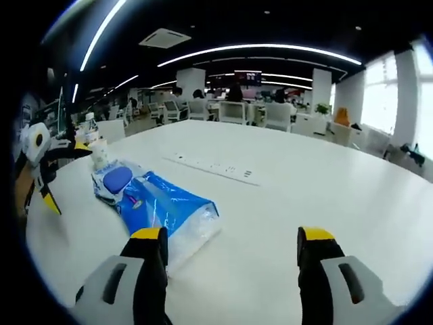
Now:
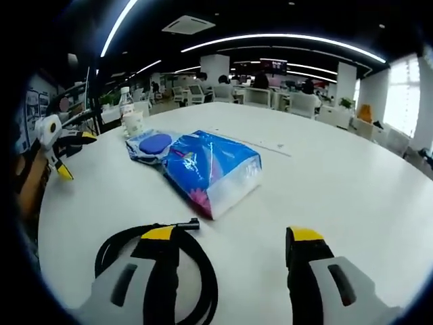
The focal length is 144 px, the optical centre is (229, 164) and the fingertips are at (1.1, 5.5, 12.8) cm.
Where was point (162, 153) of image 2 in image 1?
[118, 195]
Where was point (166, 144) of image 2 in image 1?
[125, 182]
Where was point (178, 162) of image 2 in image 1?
[129, 211]
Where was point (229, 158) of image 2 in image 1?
[178, 210]
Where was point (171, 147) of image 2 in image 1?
[124, 192]
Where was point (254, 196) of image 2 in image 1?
[213, 243]
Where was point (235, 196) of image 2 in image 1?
[189, 250]
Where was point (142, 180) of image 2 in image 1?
[103, 224]
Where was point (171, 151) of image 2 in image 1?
[124, 196]
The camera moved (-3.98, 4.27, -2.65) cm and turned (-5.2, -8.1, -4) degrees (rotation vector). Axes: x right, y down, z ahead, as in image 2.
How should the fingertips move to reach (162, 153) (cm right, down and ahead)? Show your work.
In image 1: (118, 195)
Lens distortion: too large to triangulate
Depth ≈ 26.3 cm
Right of the camera ≈ -13.4 cm
Down from the camera ≈ -2.2 cm
Offset = (right, down, depth) - fingertips = (-13.4, -2.2, 26.3) - (1.1, 5.5, 12.8) = (-14.5, -7.7, 13.5) cm
Between the fingers? no
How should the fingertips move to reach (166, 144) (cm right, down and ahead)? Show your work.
In image 1: (125, 182)
Lens distortion: too large to triangulate
Depth ≈ 30.3 cm
Right of the camera ≈ -14.4 cm
Down from the camera ≈ -4.6 cm
Offset = (right, down, depth) - fingertips = (-14.4, -4.6, 30.3) - (1.1, 5.5, 12.8) = (-15.5, -10.1, 17.5) cm
Between the fingers? no
